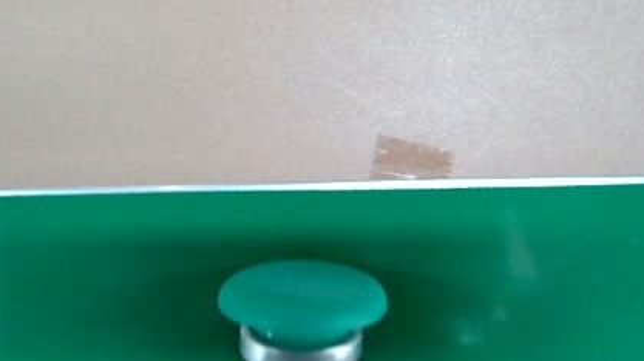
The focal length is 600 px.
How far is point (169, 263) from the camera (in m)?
0.158
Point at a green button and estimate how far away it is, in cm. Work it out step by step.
Position in the image: (301, 304)
Edge pixels: (220, 305), (386, 305)
Span in pixels = 386 - 220 = 166 px
Physical span ≈ 3.8 cm
Depth = focal length · physical span / span in pixels = 600 · 3.8 / 166 = 13.7 cm
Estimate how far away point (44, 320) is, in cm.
16.0
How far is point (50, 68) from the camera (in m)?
0.227
